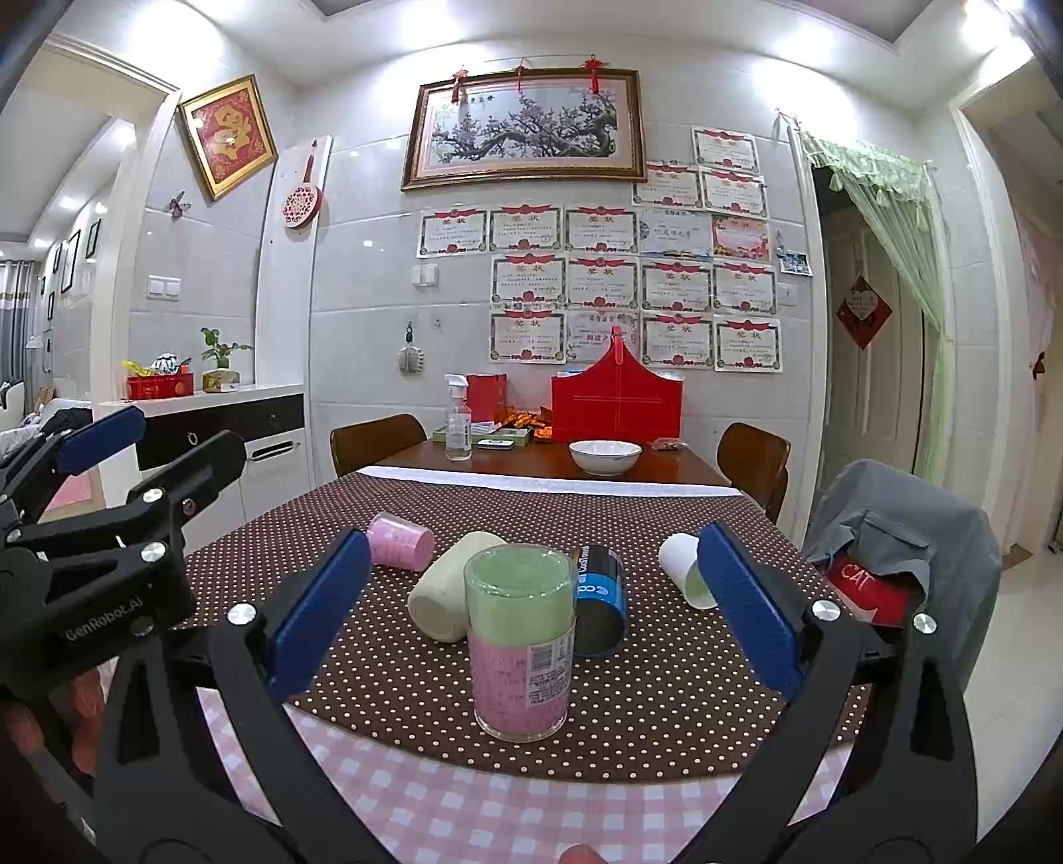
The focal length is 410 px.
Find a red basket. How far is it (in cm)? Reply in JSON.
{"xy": [618, 400], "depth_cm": 125.8}
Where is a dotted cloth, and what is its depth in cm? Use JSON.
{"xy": [677, 706], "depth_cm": 24.0}
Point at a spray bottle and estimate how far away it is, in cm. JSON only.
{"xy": [459, 415], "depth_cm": 104.1}
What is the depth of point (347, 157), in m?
1.492
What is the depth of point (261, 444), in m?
1.328
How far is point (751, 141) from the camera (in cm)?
126.7
